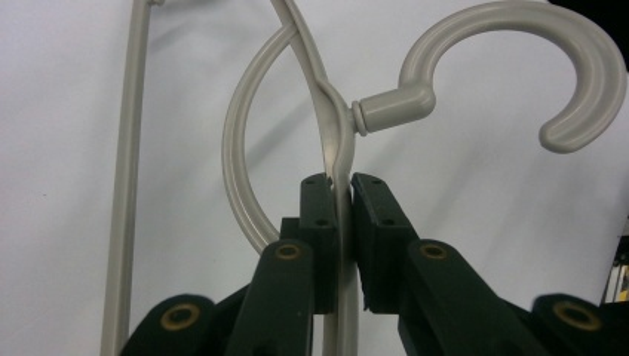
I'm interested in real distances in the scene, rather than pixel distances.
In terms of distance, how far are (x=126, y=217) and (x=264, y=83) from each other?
118 millimetres

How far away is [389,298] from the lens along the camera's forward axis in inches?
2.94

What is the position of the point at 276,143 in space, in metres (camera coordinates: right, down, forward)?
(-0.024, -0.023, 0.209)

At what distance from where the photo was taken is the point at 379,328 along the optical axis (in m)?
0.194

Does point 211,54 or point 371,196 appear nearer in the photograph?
point 371,196

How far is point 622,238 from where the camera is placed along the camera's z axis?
0.279 m

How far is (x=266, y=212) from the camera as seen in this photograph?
194 mm

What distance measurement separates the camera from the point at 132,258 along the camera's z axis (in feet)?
0.543

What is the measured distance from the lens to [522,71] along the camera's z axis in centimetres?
30.3

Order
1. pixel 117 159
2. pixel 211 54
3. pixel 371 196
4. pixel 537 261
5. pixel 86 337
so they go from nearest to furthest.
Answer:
1. pixel 371 196
2. pixel 86 337
3. pixel 117 159
4. pixel 211 54
5. pixel 537 261

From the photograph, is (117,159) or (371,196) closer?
(371,196)

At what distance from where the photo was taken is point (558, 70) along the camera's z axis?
32.0cm

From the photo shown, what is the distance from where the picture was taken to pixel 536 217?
0.257 m

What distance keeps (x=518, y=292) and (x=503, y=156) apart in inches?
4.21

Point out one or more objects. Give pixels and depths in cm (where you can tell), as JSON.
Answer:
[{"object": "hook", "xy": [595, 71], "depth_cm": 9.5}, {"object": "hanger", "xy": [337, 149]}]

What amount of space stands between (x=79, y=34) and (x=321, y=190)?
19.4 cm

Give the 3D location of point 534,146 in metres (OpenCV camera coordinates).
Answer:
(0.192, -0.028, 0.279)

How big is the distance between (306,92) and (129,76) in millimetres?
110
